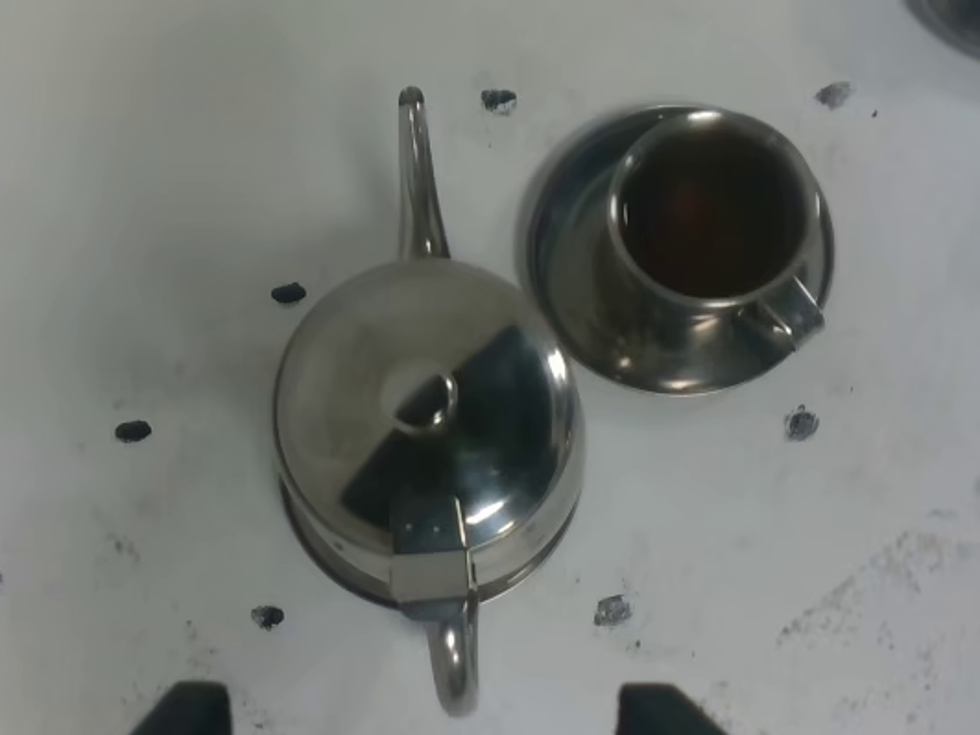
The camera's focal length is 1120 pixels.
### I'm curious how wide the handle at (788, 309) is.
1.4cm.

